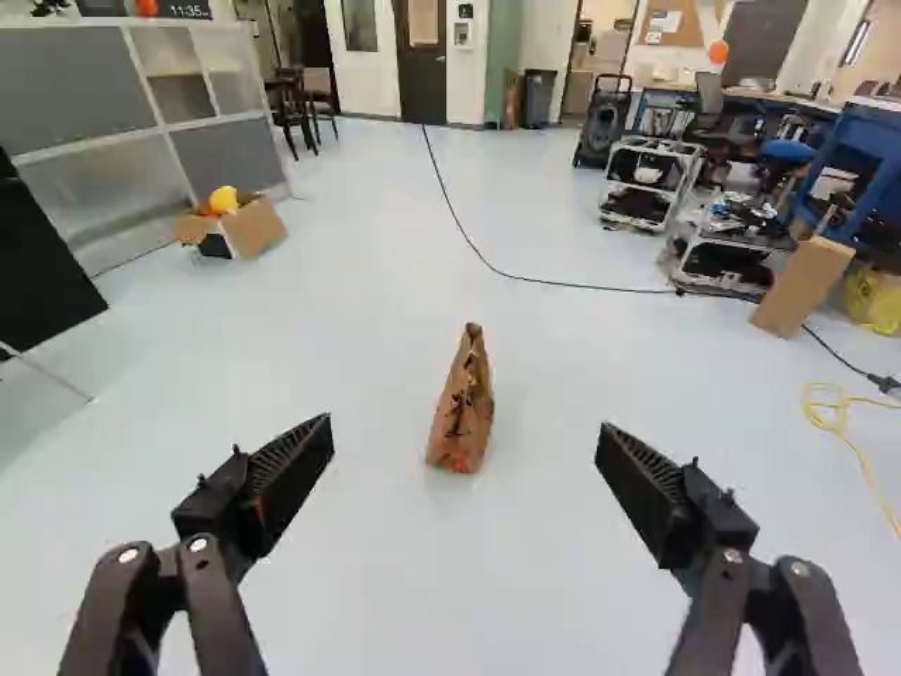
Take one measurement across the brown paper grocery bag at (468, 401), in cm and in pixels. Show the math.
True span: about 42.0 cm
Endpoints: (449, 470), (485, 346)
Span in the image = sqrt((485 - 449)^2 + (470 - 346)^2) = 129 px
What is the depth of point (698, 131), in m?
3.351
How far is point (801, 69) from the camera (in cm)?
485.6
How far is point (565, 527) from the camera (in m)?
0.955
